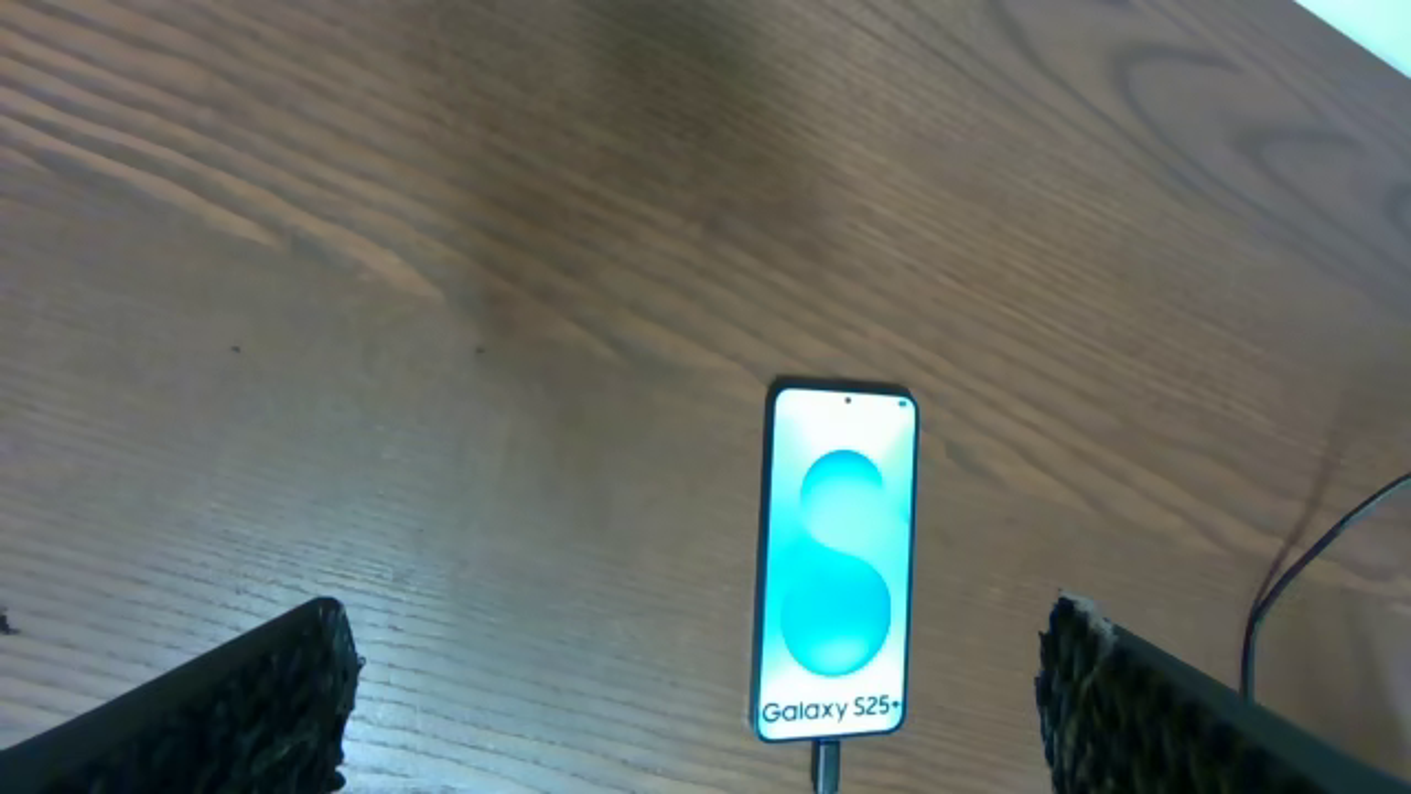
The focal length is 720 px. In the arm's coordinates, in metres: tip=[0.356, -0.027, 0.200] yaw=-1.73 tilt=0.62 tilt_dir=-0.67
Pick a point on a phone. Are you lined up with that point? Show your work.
Phone: pixel (841, 422)
Spot straight below the gripper: (538, 516)
Gap right in the image ≈ 0.131 m
Gap up in the image ≈ 0.040 m
Image right, in the arm's axes = (cos(yaw), sin(yaw)) = (cos(-1.73), sin(-1.73)) = (-0.159, -0.987)
Image up, in the arm's axes = (-sin(yaw), cos(yaw)) = (0.987, -0.159)
Move = gap right × image right + gap up × image up = 0.131 × (-0.159, -0.987) + 0.040 × (0.987, -0.159) = (0.019, -0.136) m
Goal = tip + move = (0.356, -0.027) + (0.019, -0.136) = (0.375, -0.163) m
Length of the move = √(0.019² + (-0.136)²) = 0.137 m
Lined up (within 0.02 m)? 0.137 ≥ 0.02, so no
